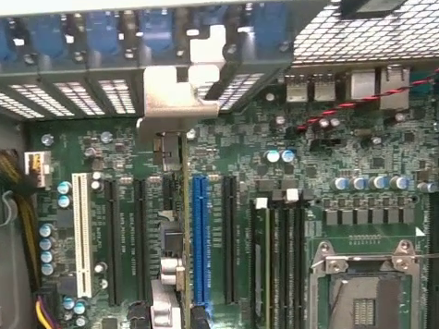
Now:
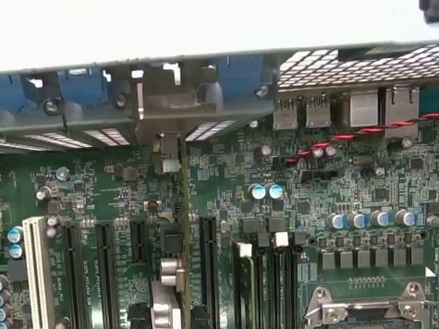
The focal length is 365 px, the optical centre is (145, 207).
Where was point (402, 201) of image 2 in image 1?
[396, 169]
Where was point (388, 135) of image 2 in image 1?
[383, 106]
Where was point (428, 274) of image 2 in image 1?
[418, 233]
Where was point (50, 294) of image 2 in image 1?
[90, 240]
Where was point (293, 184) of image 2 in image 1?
[302, 152]
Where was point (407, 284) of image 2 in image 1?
[399, 241]
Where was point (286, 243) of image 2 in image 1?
[296, 198]
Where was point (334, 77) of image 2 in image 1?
[338, 53]
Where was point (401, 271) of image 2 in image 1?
[394, 229]
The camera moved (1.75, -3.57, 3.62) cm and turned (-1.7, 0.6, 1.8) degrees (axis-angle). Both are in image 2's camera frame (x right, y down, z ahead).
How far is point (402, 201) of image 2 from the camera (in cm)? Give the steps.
In image 1: (396, 169)
Lens distortion: small
Corrected for the turn = (396, 169) rotated by (1.7, -0.6, -1.8) degrees = (390, 151)
Shift in y = 151 - 201 = -50 px
Pixels from centre = 151 - 207 = -56 px
Depth = (focal length * move down - pixels from centre * move ahead) / shift = (365 * (-3.57) - (-56) * 3.62) / (-50) = (-1303.05 - (-202.72)) / (-50) = -1100.33 / (-50) = 22.0 cm
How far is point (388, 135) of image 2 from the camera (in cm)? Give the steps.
In image 1: (383, 106)
Lens distortion: small
Corrected for the turn = (383, 106) rotated by (1.7, -0.6, -1.8) degrees = (376, 88)
Shift in y = 88 - 135 = -47 px
Pixels from centre = 88 - 207 = -119 px
Depth = (focal length * move down - pixels from centre * move ahead) / shift = (365 * (-3.57) - (-119) * 3.62) / (-47) = (-1303.05 - (-430.78)) / (-47) = -872.27 / (-47) = 18.6 cm
